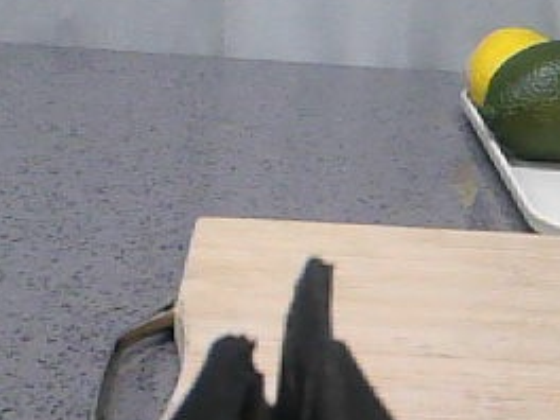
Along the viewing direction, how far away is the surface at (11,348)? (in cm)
roughly 34.0 cm
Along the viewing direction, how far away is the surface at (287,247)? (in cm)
roughly 39.2 cm
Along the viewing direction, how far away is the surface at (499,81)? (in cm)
roughly 55.0 cm
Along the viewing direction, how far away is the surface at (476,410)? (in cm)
roughly 29.2 cm
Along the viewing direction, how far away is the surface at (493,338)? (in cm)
roughly 33.3 cm
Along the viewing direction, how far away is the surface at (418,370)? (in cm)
roughly 31.2 cm
